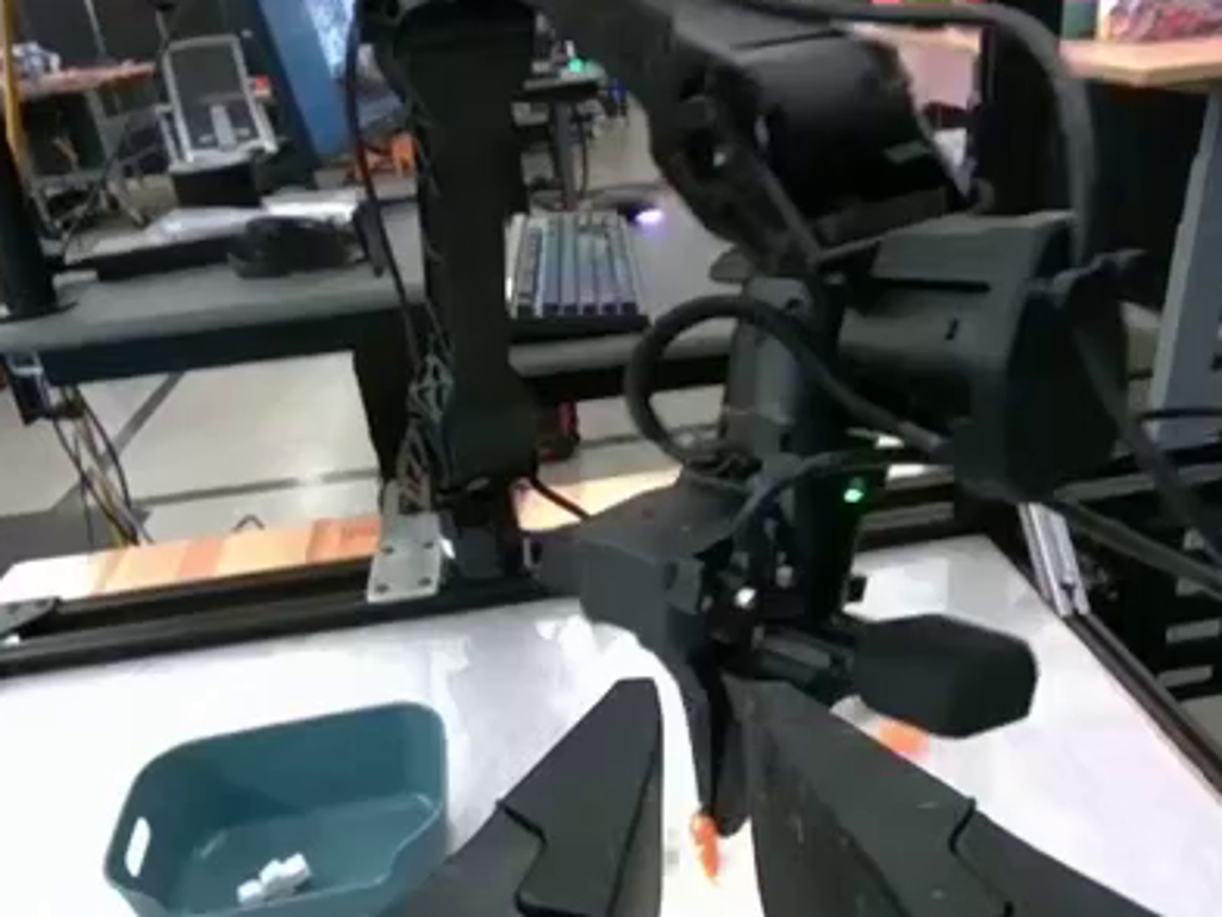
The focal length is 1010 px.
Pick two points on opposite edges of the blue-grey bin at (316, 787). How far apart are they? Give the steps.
Actual size: about 15.8 cm
Opposite edges: (108, 860), (443, 804)
Size in pixels = sqrt((443 - 108)^2 + (860 - 804)^2) = 340 px
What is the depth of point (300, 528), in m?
0.829
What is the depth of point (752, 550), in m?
0.318
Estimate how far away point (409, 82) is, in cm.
49.3
